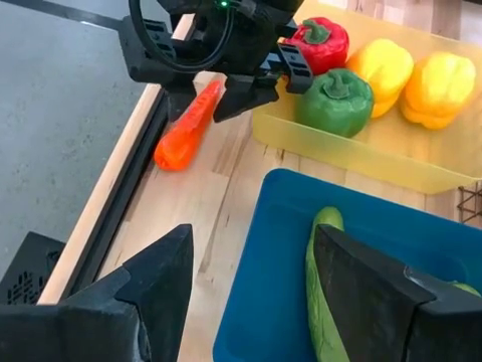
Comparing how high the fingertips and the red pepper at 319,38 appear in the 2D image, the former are lower.
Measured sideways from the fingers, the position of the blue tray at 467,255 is 255 mm to the right.
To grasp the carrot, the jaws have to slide left.
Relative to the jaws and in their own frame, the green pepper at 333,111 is 104 mm to the right, 11 mm up and 251 mm forward.
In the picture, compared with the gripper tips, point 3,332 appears lower.
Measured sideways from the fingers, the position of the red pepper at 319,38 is 98 mm to the right.
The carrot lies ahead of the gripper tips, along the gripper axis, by 256 mm.
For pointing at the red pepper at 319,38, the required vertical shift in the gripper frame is up.
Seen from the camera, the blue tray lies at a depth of 351 mm.
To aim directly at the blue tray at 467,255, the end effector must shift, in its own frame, down.
